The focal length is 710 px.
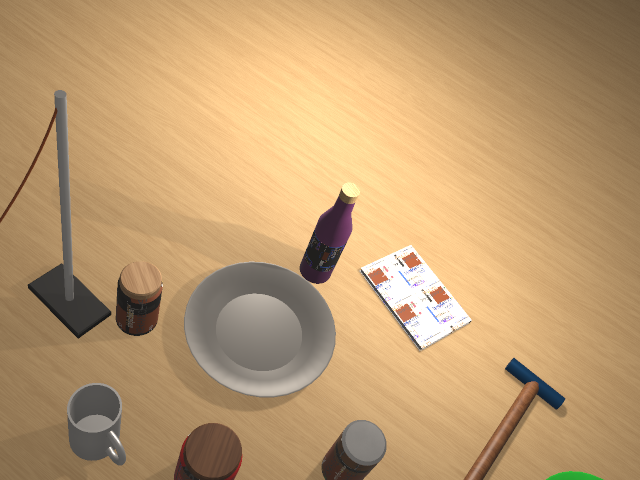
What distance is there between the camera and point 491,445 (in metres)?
1.151

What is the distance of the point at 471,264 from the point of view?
140.4 cm

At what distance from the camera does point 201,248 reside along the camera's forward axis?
1.263 meters

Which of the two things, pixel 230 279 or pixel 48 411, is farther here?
pixel 230 279

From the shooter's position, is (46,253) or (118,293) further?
(46,253)

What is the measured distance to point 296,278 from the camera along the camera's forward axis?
1251 mm

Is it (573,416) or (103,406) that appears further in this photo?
(573,416)

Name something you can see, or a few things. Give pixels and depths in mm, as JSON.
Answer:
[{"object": "bottle", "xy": [330, 237], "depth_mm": 1173}, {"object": "jar", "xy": [209, 454], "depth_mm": 929}]

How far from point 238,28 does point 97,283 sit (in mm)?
765

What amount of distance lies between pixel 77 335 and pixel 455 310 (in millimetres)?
663

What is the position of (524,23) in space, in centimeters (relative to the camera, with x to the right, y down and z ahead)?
(57.4, -60.7, 198.5)

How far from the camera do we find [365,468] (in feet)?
3.240

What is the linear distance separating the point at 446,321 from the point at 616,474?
38.2 centimetres

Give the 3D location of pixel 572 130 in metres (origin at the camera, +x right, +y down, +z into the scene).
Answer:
(0.624, -0.270, 1.748)

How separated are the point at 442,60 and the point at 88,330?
1.120 meters

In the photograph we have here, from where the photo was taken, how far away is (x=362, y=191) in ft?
4.743

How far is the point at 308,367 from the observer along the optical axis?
116.1 cm

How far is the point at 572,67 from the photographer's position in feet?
6.282
